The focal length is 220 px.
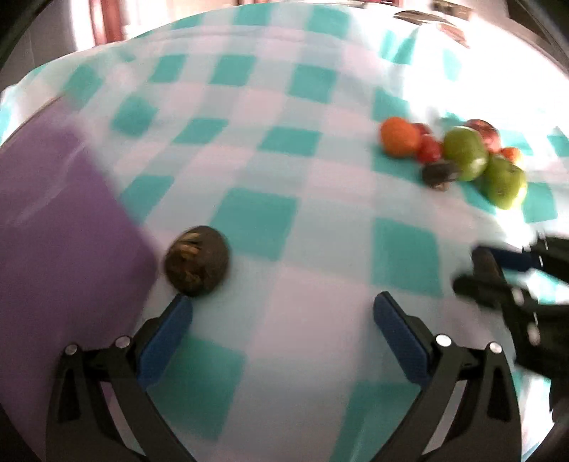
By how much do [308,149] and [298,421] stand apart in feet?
0.723

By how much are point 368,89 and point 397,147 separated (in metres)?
0.123

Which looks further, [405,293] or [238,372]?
[405,293]

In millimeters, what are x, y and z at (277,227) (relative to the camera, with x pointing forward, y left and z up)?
(150, 4, 5)

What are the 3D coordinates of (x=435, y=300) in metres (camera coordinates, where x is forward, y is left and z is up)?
(0.118, -0.102, -0.044)

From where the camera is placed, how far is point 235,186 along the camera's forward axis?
17.4cm

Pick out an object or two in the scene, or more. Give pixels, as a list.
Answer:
- purple box [53,227]

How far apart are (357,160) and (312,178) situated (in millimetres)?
58

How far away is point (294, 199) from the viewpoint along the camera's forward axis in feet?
0.544

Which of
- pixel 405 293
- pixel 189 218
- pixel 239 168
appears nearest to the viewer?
pixel 405 293

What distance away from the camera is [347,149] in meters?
0.210

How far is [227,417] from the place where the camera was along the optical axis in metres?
0.080

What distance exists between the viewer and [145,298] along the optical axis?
0.110m

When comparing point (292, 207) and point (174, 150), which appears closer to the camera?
point (292, 207)

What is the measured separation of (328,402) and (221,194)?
16.1 cm

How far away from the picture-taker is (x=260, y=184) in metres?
0.175

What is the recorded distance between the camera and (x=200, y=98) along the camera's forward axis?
9.73 inches

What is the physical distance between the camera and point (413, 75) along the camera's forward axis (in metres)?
0.221
